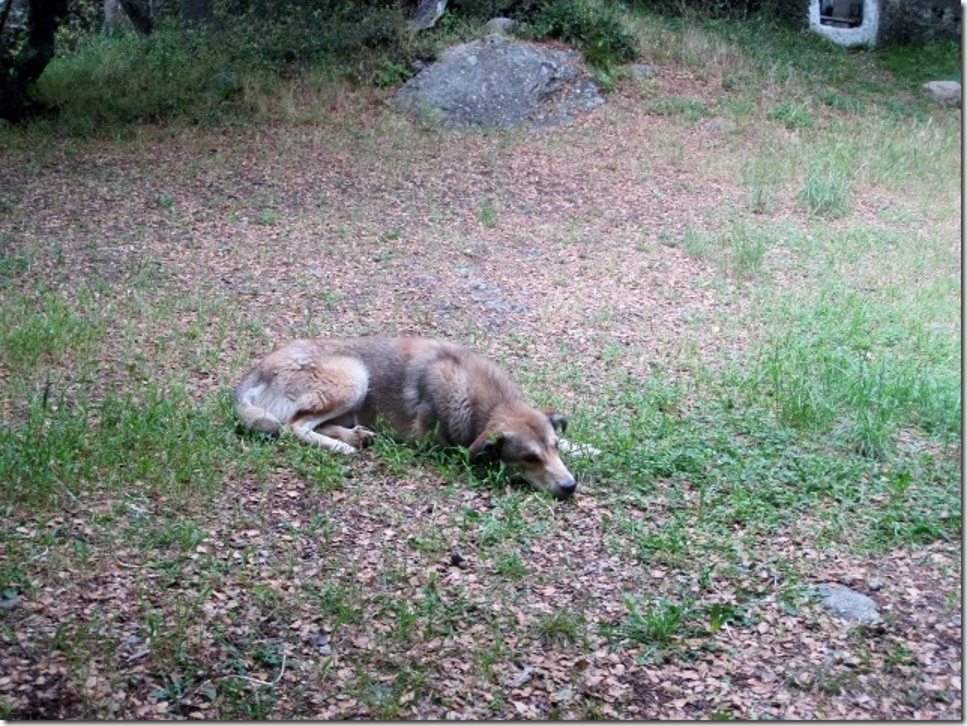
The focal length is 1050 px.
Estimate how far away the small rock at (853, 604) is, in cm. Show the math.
Edges: (817, 592), (880, 617)
Actual span ≈ 33.1 cm
Span in the image = √((880 - 817)² + (617 - 592)²) = 68 px
Depth = focal length × actual span / span in the image = 1050 × 33.1 / 68 = 511.1 cm
